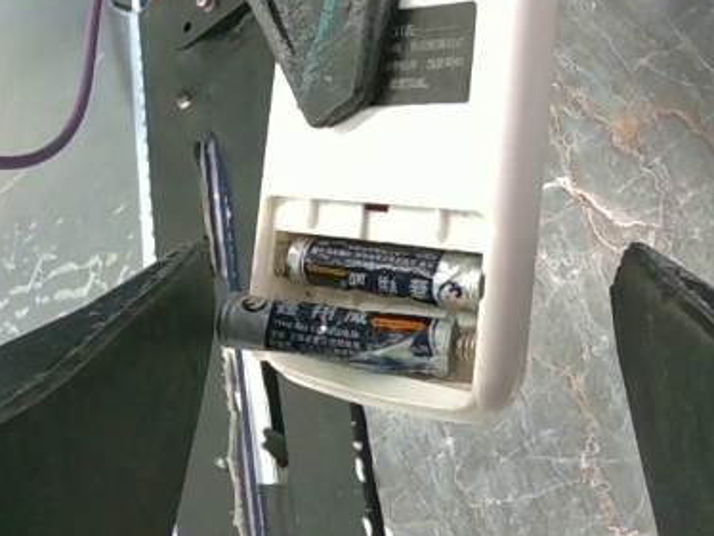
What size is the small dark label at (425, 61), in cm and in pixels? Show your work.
True size ≈ 1.6 cm
Edges: (423, 103), (429, 8)
Size in pixels = sqrt((429 - 423)^2 + (103 - 8)^2) = 95 px
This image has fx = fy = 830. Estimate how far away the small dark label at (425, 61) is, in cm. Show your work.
Depth = focal length * true size / size in pixels = 830 * 1.6 / 95 = 14.0 cm
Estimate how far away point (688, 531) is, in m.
0.105
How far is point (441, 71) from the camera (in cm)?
13.5
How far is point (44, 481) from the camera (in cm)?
7.9
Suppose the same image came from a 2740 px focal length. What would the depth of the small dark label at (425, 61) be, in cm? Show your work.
Depth = focal length * true size / size in pixels = 2740 * 1.6 / 95 = 46.1 cm
